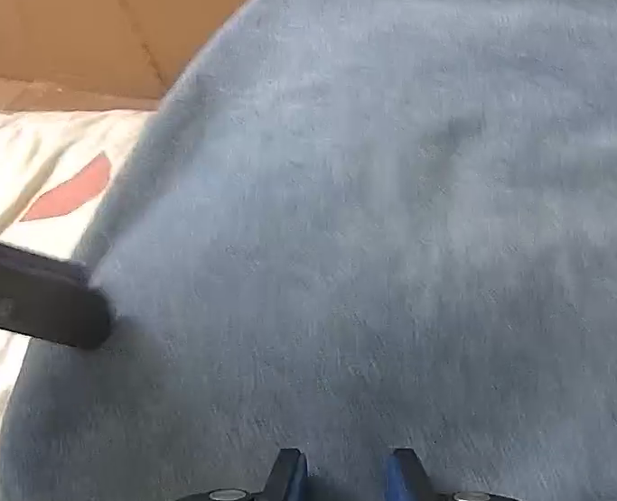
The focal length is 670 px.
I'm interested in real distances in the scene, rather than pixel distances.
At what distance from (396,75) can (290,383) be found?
12.0 centimetres

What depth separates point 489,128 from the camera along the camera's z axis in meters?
0.207

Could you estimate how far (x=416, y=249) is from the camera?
0.179 meters

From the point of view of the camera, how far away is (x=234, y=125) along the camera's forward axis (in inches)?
8.86

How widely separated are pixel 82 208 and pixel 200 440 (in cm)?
34.2

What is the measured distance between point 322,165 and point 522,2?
0.120m

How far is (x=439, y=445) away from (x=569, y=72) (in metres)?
0.144

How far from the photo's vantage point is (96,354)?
0.172 metres

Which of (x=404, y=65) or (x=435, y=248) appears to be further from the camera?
(x=404, y=65)

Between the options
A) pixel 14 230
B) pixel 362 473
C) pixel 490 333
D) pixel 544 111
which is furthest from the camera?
pixel 14 230

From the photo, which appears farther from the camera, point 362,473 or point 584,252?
point 584,252

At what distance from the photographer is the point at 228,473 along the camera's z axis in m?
0.151

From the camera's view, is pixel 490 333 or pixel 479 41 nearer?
pixel 490 333

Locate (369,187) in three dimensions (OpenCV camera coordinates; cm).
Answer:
(1.8, -1.9, 19.5)

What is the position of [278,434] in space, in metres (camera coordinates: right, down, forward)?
(-0.007, 0.043, 0.154)

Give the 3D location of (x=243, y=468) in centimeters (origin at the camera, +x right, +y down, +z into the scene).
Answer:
(-1.6, 5.1, 15.1)

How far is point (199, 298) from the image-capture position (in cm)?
17.8

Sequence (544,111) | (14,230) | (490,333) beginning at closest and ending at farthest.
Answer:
(490,333) < (544,111) < (14,230)

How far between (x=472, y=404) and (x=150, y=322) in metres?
0.086

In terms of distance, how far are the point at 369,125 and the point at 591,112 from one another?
7.5cm

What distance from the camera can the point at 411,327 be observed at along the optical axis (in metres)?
0.166

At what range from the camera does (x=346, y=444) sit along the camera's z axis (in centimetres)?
14.9

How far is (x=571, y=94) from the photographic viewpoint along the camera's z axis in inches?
8.37
